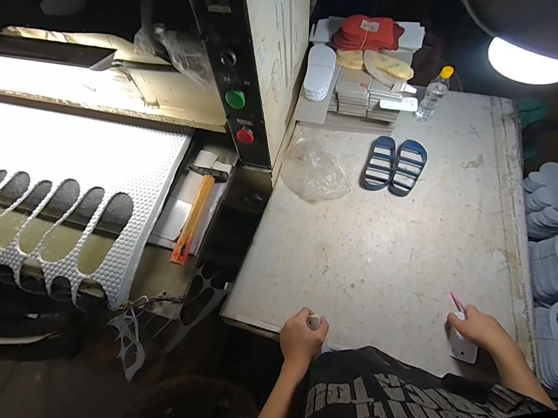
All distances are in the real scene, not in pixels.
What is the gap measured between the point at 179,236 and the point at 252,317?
275 millimetres

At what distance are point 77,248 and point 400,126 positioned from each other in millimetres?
1033

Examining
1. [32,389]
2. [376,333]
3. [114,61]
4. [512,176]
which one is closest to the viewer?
[114,61]

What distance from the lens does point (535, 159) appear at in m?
1.157

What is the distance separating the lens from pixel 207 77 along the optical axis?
1.770ft

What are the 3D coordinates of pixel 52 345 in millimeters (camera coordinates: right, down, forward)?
(-1052, 635, 1178)

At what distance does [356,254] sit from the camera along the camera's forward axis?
2.322 feet

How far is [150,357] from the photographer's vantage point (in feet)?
4.146

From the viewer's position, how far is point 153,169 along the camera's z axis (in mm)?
698

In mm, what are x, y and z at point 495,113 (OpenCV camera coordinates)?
(763, -336, 897)

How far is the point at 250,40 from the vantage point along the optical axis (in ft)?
1.373

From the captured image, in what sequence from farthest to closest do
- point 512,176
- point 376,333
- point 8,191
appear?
point 512,176
point 8,191
point 376,333

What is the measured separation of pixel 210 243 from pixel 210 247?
2.3 centimetres

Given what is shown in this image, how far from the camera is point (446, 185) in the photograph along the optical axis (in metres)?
0.781

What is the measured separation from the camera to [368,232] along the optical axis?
733 millimetres

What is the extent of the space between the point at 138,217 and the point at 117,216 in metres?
0.060

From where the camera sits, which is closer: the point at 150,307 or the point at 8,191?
the point at 150,307

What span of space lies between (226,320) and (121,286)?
261 millimetres

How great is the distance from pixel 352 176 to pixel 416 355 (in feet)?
1.669

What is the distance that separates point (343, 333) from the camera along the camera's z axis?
0.618 m

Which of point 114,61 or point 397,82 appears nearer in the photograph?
point 114,61

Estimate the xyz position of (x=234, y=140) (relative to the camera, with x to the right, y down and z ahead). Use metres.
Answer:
(-0.116, -0.178, 0.665)

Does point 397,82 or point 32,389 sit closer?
point 397,82
